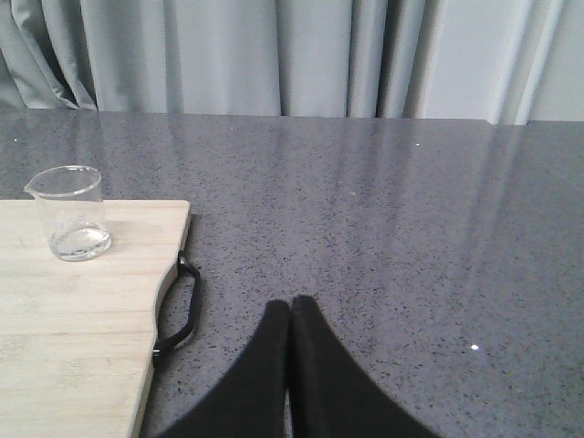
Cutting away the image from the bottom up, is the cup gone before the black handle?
no

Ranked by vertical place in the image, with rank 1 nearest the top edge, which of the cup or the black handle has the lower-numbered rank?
the cup

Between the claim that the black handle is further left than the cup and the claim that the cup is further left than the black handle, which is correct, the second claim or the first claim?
the second claim

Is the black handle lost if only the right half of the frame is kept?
yes

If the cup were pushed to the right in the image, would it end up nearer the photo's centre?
yes

